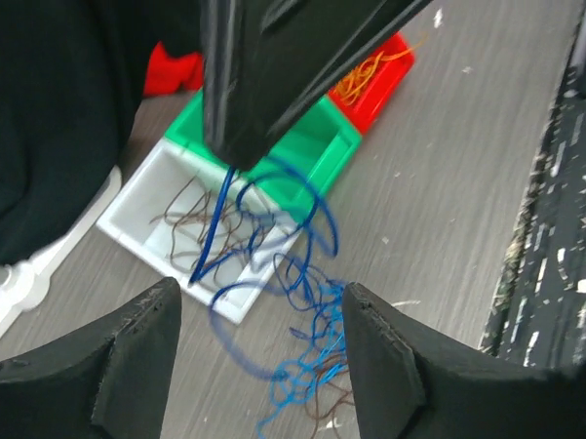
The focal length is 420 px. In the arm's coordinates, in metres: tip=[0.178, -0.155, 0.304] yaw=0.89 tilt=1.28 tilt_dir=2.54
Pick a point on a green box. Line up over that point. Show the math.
Green box: pixel (313, 141)
Spot straight below the gripper: (338, 367)
Gap right in the image ≈ -0.011 m
Gap up in the image ≈ 0.259 m
Image right, in the arm's axes = (cos(yaw), sin(yaw)) = (cos(0.89), sin(0.89)) = (0.629, 0.777)
Image up, in the arm's axes = (-sin(yaw), cos(yaw)) = (-0.777, 0.629)
Move = gap right * image right + gap up * image up = -0.011 * (0.629, 0.777) + 0.259 * (-0.777, 0.629) = (-0.208, 0.154) m
New position = tip + move = (0.178, -0.155) + (-0.208, 0.154) = (-0.030, -0.001) m
Length of the move = sqrt((-0.208)^2 + 0.154^2) = 0.259 m
Already lined up (within 0.02 m)? 0.259 >= 0.02, so no
